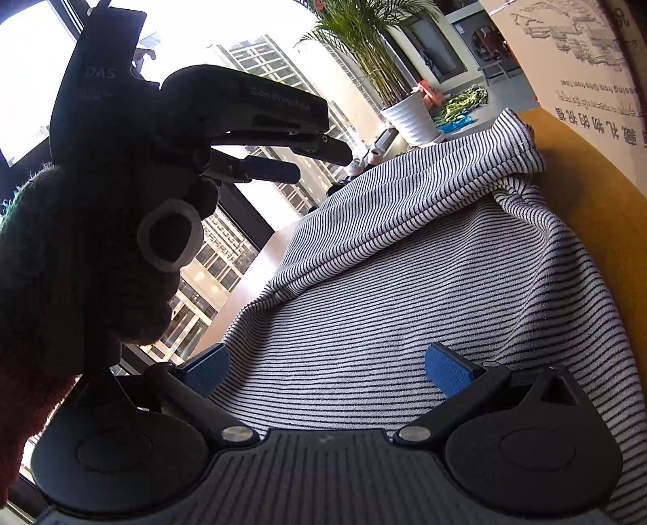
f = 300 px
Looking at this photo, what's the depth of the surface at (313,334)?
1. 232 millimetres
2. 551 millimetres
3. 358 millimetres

1

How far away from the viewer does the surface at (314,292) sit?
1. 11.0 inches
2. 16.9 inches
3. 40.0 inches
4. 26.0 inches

1

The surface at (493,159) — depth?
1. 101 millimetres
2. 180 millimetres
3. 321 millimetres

2

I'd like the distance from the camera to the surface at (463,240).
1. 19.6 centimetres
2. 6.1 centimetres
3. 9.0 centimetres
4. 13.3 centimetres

1

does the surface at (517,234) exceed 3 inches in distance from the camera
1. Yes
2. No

1

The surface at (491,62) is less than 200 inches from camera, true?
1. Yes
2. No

1

